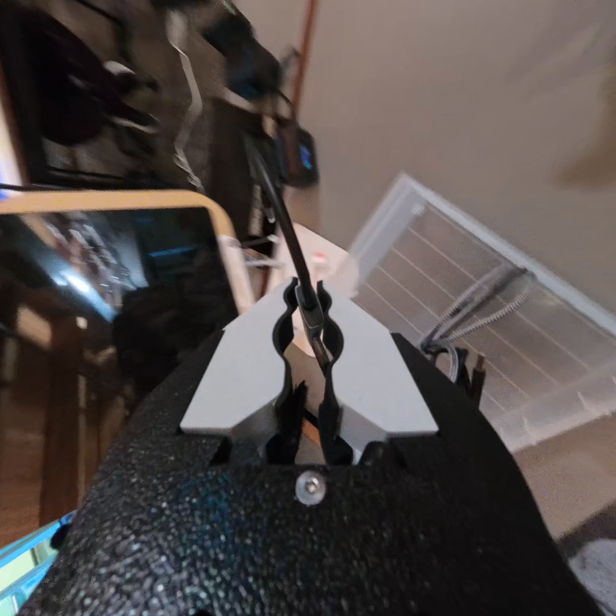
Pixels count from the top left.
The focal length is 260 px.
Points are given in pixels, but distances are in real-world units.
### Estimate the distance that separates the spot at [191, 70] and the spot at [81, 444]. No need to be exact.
About 207 cm apart.

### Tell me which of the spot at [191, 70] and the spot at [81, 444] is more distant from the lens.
The spot at [191, 70], it's more distant.

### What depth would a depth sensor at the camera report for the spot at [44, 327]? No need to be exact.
The camera is 25 cm from the spot at [44, 327].

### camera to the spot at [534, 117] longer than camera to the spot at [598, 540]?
no

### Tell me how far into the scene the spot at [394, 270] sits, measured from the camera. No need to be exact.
Somewhere near 39 cm.

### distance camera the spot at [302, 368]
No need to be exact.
The depth is 56 cm.

